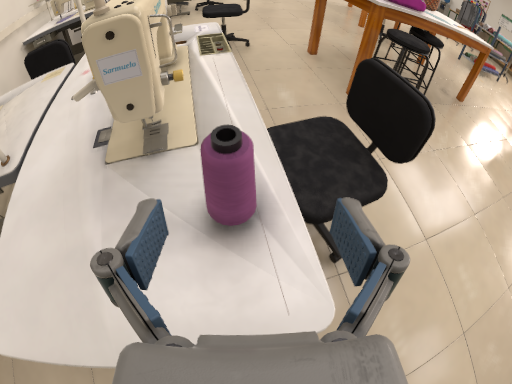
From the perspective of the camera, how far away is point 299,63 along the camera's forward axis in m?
2.154

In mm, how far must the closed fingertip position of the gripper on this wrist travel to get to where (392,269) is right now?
79

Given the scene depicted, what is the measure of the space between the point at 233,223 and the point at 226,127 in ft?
0.423

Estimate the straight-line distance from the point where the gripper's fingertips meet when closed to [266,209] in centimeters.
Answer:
21.1

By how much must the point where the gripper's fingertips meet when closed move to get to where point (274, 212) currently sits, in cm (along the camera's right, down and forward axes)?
(2.9, 1.5, 20.8)

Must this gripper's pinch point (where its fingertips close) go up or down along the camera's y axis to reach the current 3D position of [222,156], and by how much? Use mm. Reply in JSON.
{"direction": "up", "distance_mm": 47}

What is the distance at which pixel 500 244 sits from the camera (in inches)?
43.57

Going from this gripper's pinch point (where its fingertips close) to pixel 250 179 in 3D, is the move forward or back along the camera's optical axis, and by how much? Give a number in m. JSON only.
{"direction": "forward", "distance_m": 0.131}

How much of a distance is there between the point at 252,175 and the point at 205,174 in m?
0.051

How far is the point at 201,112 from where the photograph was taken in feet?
1.524

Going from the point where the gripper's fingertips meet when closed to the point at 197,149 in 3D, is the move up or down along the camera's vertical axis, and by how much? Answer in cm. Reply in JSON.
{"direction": "up", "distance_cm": 8.6}

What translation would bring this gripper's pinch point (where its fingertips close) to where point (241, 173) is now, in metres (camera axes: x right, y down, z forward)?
(-0.011, -0.032, 0.109)

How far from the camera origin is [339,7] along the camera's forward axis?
4.121 meters

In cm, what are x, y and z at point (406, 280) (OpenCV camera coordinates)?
(75.4, 44.3, 101.6)

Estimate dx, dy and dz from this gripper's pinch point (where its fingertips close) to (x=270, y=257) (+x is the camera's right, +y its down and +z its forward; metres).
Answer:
(0.022, 0.070, 0.170)

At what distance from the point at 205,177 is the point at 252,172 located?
51 mm

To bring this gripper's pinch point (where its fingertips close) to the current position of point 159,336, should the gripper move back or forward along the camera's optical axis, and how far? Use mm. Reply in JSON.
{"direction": "back", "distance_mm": 68}

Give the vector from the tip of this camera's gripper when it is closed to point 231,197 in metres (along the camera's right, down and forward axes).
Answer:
(-0.024, -0.007, 0.134)

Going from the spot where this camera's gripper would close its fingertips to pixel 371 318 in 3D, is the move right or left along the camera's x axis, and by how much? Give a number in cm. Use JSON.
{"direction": "right", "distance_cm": 4.5}

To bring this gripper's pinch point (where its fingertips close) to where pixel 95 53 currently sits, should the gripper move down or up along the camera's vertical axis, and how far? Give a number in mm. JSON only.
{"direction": "up", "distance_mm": 192}
